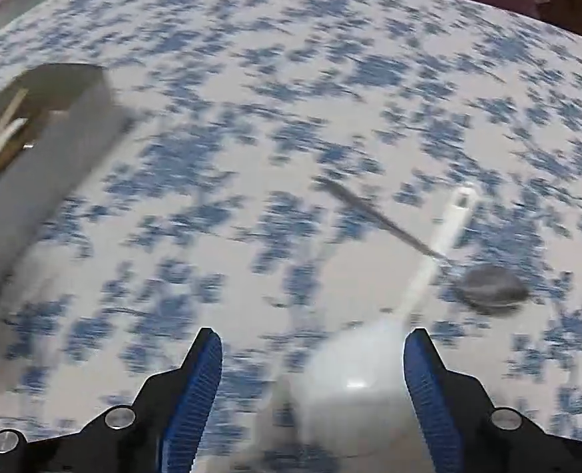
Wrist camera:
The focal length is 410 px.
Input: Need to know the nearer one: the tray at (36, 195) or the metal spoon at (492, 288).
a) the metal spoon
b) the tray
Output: a
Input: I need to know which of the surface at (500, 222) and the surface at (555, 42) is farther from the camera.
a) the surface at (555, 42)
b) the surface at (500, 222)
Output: a
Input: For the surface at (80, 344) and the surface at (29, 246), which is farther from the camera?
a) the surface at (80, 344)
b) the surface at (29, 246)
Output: b
